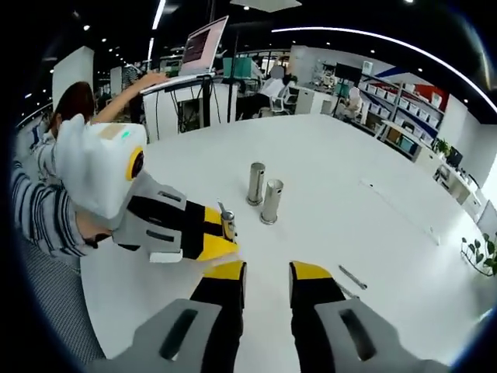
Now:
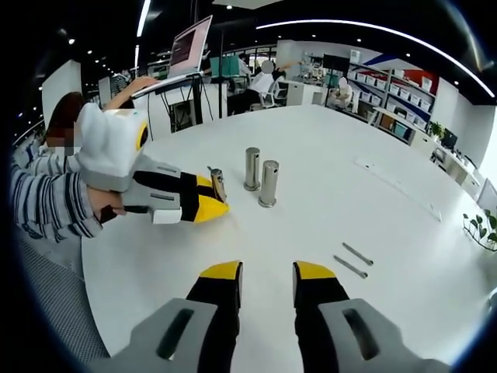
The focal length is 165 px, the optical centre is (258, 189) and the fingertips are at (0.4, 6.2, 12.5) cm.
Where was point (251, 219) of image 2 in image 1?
[252, 237]
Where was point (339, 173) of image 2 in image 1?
[342, 192]
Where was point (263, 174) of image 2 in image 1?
[266, 192]
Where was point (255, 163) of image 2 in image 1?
[259, 179]
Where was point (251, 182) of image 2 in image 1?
[254, 196]
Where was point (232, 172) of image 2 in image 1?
[235, 184]
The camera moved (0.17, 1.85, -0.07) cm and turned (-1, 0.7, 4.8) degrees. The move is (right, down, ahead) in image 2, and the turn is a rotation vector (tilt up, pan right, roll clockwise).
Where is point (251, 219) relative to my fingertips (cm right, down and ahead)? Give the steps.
In image 1: (252, 237)
Lens distortion: too large to triangulate
Depth ≈ 21.2 cm
Right of the camera = (x - centre x) × depth / focal length = (251 - 258) × 21.2 / 165 = -0.9 cm
Down from the camera = (y - centre y) × depth / focal length = (219 - 189) × 21.2 / 165 = 3.9 cm
Offset = (right, down, depth) - fingertips = (-0.9, 3.9, 21.2) - (0.4, 6.2, 12.5) = (-1.3, -2.3, 8.7) cm
Between the fingers? no
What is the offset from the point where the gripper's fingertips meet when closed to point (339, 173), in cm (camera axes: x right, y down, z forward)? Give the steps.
In image 1: (342, 192)
Lens distortion: small
With the camera's turn undone = (342, 192) rotated by (1, -0.7, -4.8) degrees = (339, 182)
Parallax in y = 182 - 173 = 9 px, too small to triangulate
Depth ≈ 30.7 cm
Right of the camera ≈ 16.6 cm
Down from the camera ≈ -3.3 cm
Offset = (right, down, depth) - fingertips = (16.6, -3.3, 30.7) - (0.4, 6.2, 12.5) = (16.2, -9.5, 18.2) cm
Between the fingers? no
